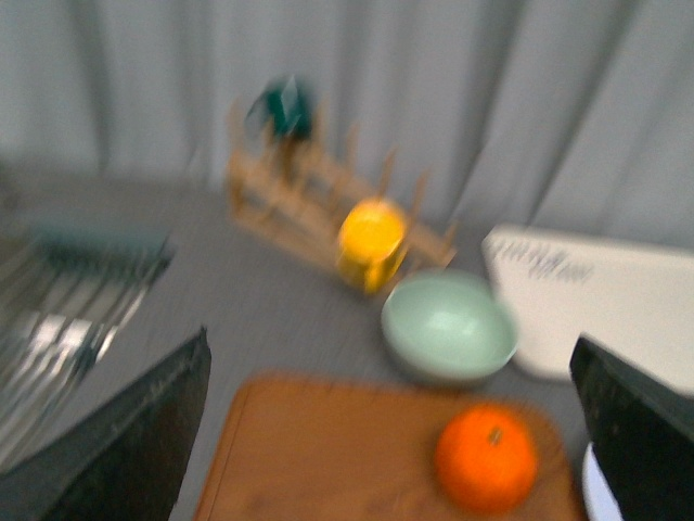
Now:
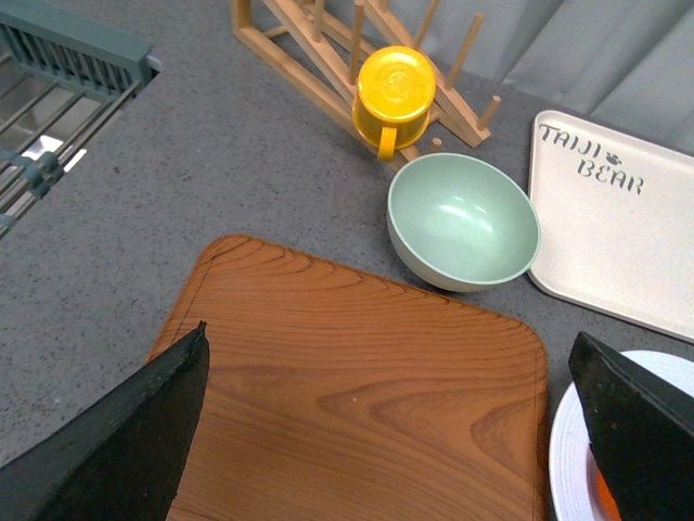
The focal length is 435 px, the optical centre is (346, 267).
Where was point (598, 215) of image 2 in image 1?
[562, 302]
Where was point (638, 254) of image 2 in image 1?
[606, 328]
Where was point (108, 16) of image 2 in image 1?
[127, 223]
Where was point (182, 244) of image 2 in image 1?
[215, 395]
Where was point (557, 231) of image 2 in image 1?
[533, 322]
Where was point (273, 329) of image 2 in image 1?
[309, 454]
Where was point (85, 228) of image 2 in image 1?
hidden
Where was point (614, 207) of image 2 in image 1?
[574, 293]
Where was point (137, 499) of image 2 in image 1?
on the gripper
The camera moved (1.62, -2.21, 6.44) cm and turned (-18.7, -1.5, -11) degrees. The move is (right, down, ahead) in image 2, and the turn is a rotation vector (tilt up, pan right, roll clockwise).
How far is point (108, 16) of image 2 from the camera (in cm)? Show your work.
Same point in image 1: (127, 223)
Lens distortion: small
Without the rotation = (127, 223) rotated by (18.7, 1.5, 11) degrees = (146, 25)
Disparity in x = 146 − 108 = 38 px
Pixels from centre = 146 − 346 = -200 px
Depth = (focal length × move right − pixels from centre × move ahead) / disparity = (435 × 1.62 − (-200) × 6.44) / 38 = (704.7 − (-1288)) / 38 = 1992.7 / 38 = 52.4 cm
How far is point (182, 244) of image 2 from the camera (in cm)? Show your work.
Same point in image 1: (215, 395)
Lens distortion: small
Without the rotation = (215, 395) rotated by (18.7, 1.5, 11) degrees = (223, 225)
Disparity in x = 223 − 182 = 41 px
Pixels from centre = 223 − 346 = -123 px
Depth = (focal length × move right − pixels from centre × move ahead) / disparity = (435 × 1.62 − (-123) × 6.44) / 41 = (704.7 − (-792.12)) / 41 = 1496.82 / 41 = 36.5 cm
